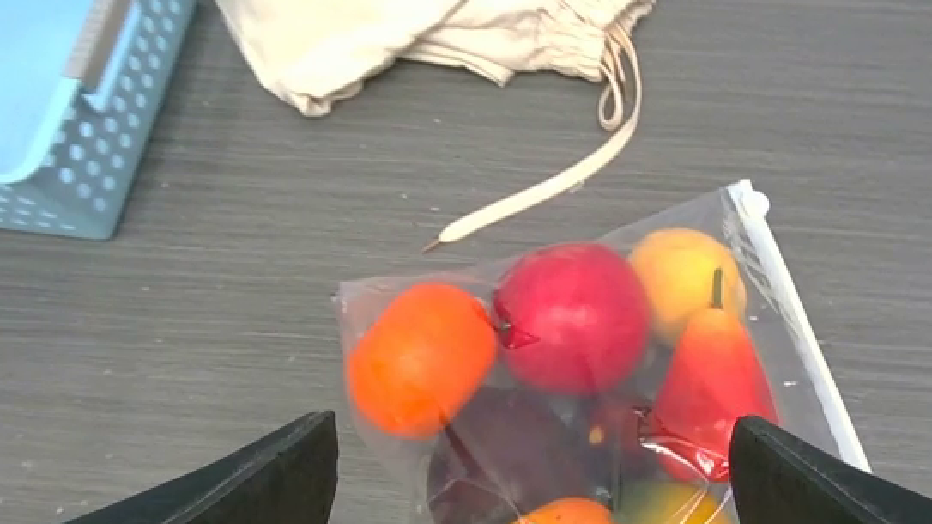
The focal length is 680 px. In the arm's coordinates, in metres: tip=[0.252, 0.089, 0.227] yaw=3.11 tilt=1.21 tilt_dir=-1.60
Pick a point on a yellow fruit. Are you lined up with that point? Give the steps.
Yellow fruit: pixel (677, 262)
Spot straight below the gripper: (539, 502)
Error right in the image ≈ 0.067 m
Error up in the image ≈ 0.117 m
Image right, in the arm's axes = (cos(yaw), sin(yaw)) = (cos(3.11), sin(3.11)) = (-1.000, 0.032)
Image up, in the arm's axes = (-sin(yaw), cos(yaw)) = (-0.032, -1.000)
Move = error right * image right + error up * image up = 0.067 * (-1.000, 0.032) + 0.117 * (-0.032, -1.000) = (-0.071, -0.115) m
New position = tip + move = (0.252, 0.089) + (-0.071, -0.115) = (0.181, -0.026) m
Distance to move = sqrt((-0.071)^2 + (-0.115)^2) = 0.135 m
Lined up (within 0.02 m)? 0.135 >= 0.02, so no
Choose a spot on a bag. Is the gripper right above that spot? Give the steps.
Bag: pixel (555, 392)
Spot straight below the gripper: (539, 502)
Error right in the image ≈ 0.006 m
Error up in the image ≈ 0.053 m
Image right, in the arm's axes = (cos(yaw), sin(yaw)) = (cos(3.11), sin(3.11)) = (-1.000, 0.032)
Image up, in the arm's axes = (-sin(yaw), cos(yaw)) = (-0.032, -1.000)
Move = error right * image right + error up * image up = 0.006 * (-1.000, 0.032) + 0.053 * (-0.032, -1.000) = (-0.008, -0.053) m
New position = tip + move = (0.252, 0.089) + (-0.008, -0.053) = (0.244, 0.036) m
Distance to move = sqrt((-0.008)^2 + (-0.053)^2) = 0.054 m
Lined up (within 0.02 m)? 0.054 >= 0.02, so no
